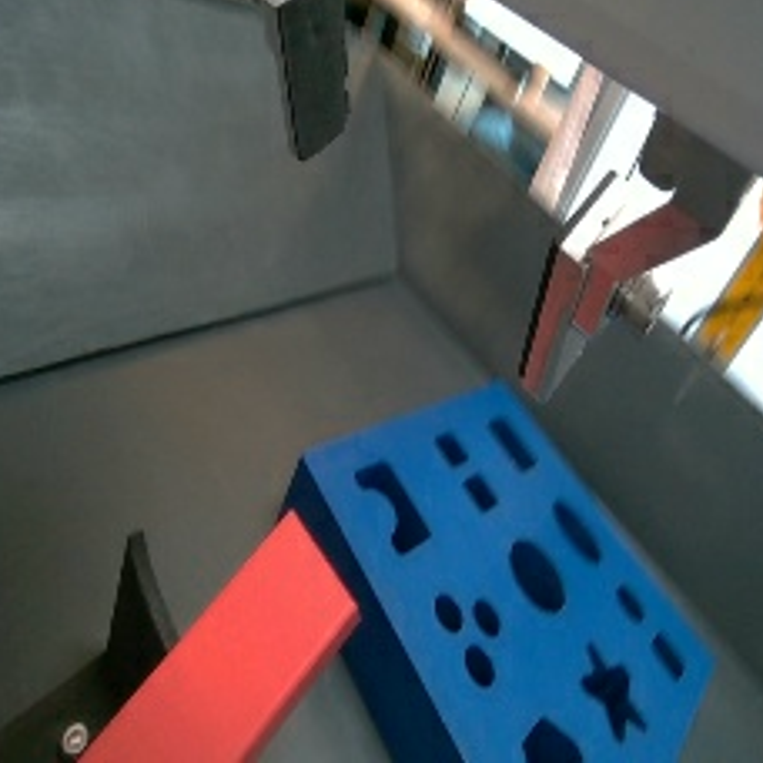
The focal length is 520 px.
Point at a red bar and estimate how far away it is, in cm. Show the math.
Position in the image: (259, 647)
Edges: (188, 636), (282, 716)
Apparent size = √((282 − 188)² + (716 − 636)²) = 123 px
Real size ≈ 4.1 cm
Depth = focal length × real size / apparent size = 520 × 4.1 / 123 = 17.3 cm
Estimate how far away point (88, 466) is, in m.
0.31
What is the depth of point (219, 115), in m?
0.45
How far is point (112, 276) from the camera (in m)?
0.37
